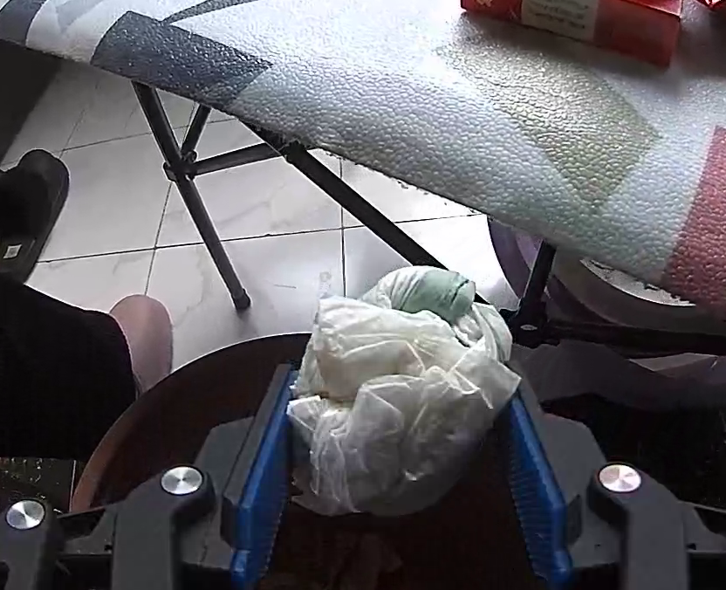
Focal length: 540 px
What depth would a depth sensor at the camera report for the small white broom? I'd need a view that shows the small white broom, and this one doesn't.
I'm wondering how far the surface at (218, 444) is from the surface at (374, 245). 0.680 m.
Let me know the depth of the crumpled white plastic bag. 0.105 m.
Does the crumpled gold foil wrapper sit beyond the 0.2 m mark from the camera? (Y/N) This photo doesn't show any crumpled gold foil wrapper.
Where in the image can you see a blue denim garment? The camera can't see the blue denim garment from here.
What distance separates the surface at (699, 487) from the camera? 0.524 m.
